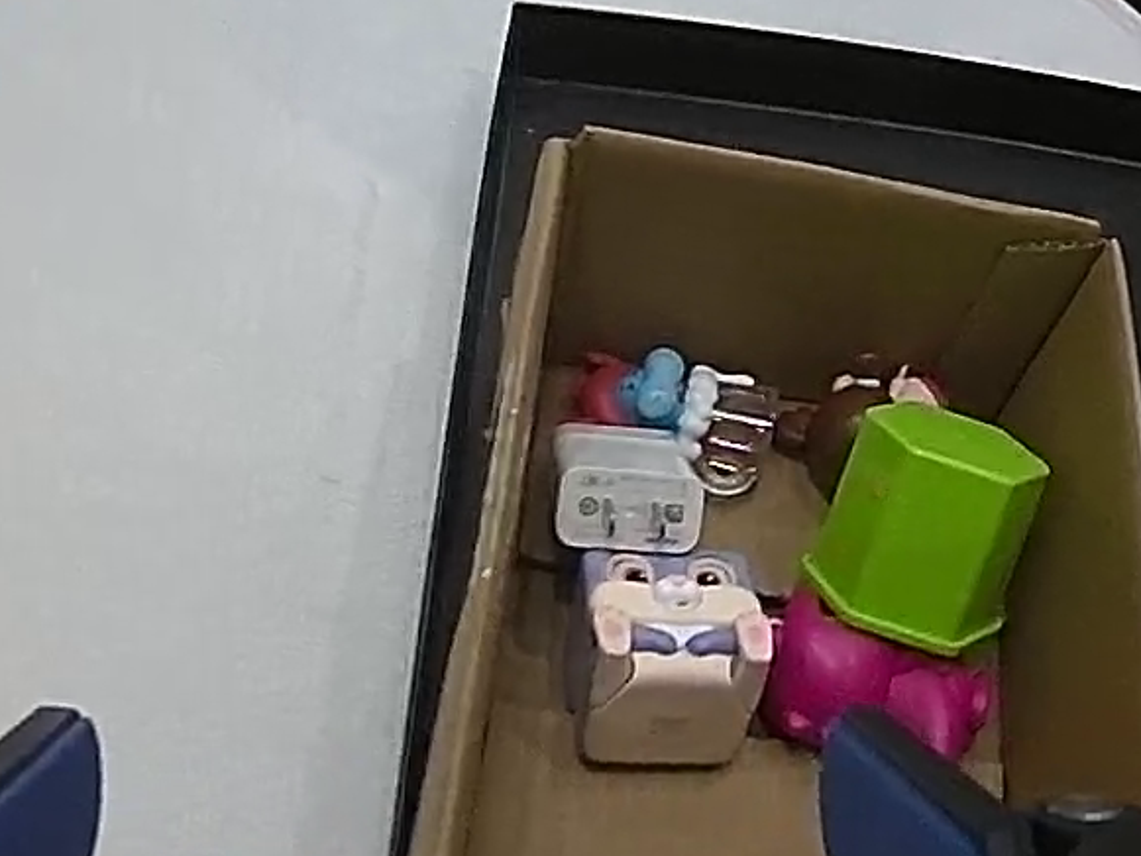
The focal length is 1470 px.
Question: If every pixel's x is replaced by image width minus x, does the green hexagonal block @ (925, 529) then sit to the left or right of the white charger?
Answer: left

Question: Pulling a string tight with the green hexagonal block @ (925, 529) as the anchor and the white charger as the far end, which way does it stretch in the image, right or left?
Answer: left

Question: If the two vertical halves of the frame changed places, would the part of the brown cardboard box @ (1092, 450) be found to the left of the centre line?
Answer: yes

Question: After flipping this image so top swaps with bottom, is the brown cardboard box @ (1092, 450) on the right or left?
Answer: right

